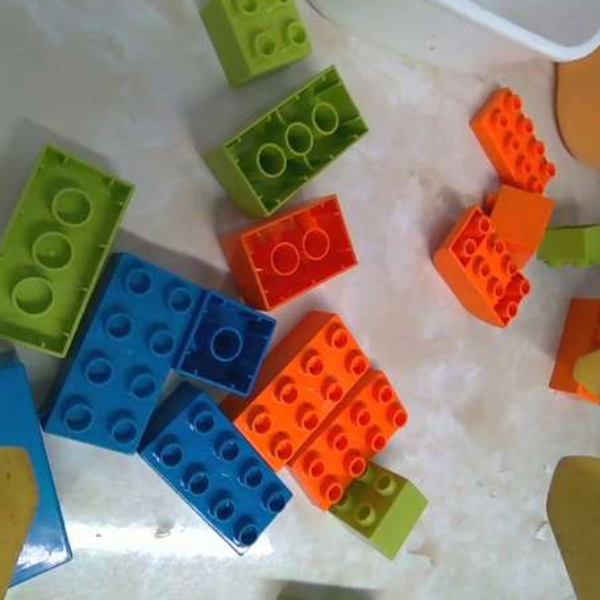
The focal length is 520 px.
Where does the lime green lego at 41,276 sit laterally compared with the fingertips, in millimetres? Best guess: 82 mm left.
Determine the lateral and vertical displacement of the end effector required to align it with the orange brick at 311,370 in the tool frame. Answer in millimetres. Shift 8 mm right and 53 mm down.
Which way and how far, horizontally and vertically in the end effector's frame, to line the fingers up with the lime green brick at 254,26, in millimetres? You'd move 15 mm left and 75 mm up.
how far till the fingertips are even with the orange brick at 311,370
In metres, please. 0.109 m along the approach axis.
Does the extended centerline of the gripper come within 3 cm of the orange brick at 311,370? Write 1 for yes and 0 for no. 0
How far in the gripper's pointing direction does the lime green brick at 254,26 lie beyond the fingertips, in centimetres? Estimated 15.0 cm.
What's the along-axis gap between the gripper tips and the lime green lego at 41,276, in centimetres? The lime green lego at 41,276: 8.3 cm.
